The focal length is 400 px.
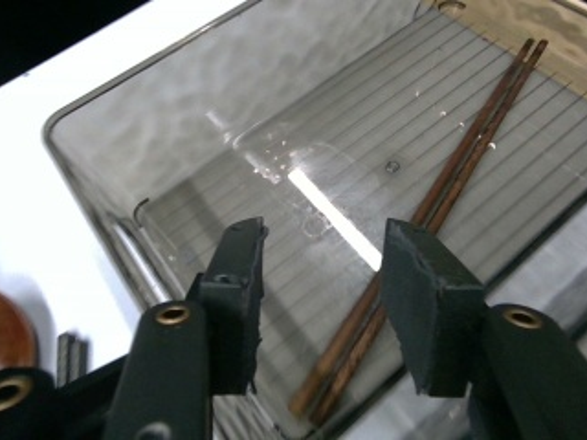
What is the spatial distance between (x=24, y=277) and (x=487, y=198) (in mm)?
251

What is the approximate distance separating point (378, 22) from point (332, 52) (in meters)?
0.04

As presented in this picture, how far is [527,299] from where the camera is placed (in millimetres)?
182

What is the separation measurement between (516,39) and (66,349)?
0.31m

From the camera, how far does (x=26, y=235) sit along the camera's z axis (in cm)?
22.8

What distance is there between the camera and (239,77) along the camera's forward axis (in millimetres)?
207

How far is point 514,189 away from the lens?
0.20 meters

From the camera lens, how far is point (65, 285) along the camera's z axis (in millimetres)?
212

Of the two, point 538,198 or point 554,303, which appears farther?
point 538,198

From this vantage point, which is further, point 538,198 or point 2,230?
point 2,230

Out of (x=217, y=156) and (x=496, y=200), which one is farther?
(x=217, y=156)

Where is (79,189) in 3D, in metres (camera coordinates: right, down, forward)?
(-0.078, -0.011, 0.143)

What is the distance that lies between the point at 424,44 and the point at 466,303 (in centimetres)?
23.2

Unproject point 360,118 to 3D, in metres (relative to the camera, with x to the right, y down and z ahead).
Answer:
(0.039, -0.060, 0.236)

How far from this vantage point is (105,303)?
20.5 centimetres

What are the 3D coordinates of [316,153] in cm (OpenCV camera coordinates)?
(1.3, -3.8, 22.8)

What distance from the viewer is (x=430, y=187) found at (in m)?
0.21

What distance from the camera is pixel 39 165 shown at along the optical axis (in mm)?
250

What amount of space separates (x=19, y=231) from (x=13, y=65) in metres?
0.16

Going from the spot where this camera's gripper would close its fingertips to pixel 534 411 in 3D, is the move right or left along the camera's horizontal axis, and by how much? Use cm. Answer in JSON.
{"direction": "right", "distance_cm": 2.4}

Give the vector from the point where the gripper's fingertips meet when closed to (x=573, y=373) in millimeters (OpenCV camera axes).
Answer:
(32, 14, -57)

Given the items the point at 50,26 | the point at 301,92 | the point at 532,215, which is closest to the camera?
the point at 532,215

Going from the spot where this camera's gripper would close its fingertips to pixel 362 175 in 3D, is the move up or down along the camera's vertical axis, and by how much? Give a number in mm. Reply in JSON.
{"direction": "up", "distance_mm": 31}

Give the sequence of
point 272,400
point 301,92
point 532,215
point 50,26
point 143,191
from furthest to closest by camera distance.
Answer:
point 50,26
point 301,92
point 143,191
point 532,215
point 272,400

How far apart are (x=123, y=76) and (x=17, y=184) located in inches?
5.29

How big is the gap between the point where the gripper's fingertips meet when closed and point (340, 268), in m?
0.09

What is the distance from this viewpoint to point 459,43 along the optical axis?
0.832ft
